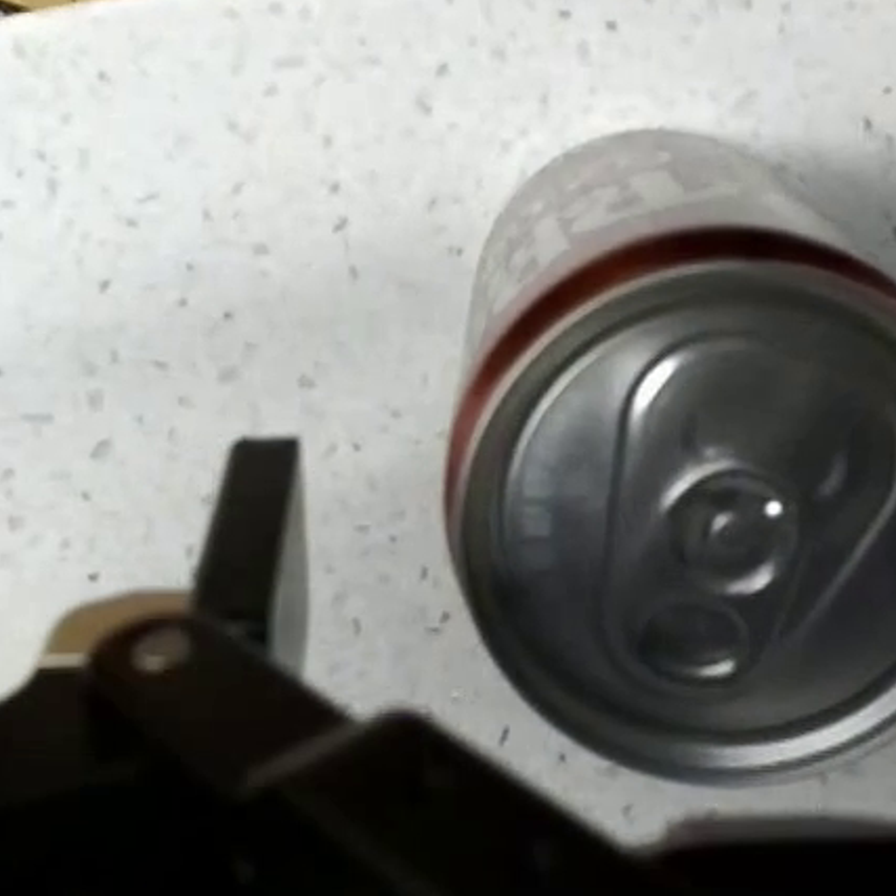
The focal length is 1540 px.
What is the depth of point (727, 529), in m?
0.161
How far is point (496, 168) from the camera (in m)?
0.253
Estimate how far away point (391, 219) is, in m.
0.254
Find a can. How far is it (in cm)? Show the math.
Pixel: (727, 466)
Edges: (513, 681), (885, 273)
Span in pixels = √((885 - 513)² + (681 - 273)²) = 552 px
Physical span ≈ 5.8 cm
Distance = focal length · physical span / span in pixels = 1540 · 5.8 / 552 = 16.2 cm
